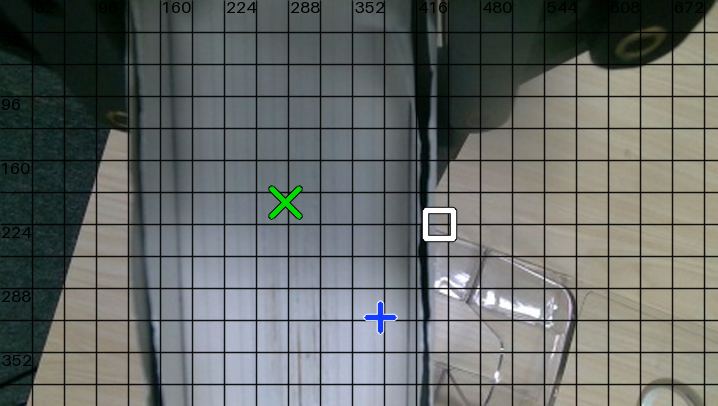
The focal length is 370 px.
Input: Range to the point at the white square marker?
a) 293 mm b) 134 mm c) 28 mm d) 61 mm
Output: a)
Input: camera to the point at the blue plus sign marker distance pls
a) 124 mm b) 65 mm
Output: b)
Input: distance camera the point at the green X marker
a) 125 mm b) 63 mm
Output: b)
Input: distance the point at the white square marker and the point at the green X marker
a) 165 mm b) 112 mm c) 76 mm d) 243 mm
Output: d)
